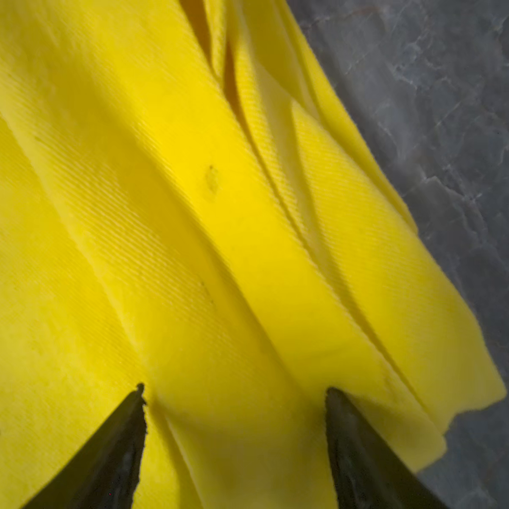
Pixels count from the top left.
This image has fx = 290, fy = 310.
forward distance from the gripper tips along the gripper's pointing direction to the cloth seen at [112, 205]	26 millimetres.
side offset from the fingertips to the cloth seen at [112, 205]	39 millimetres left.
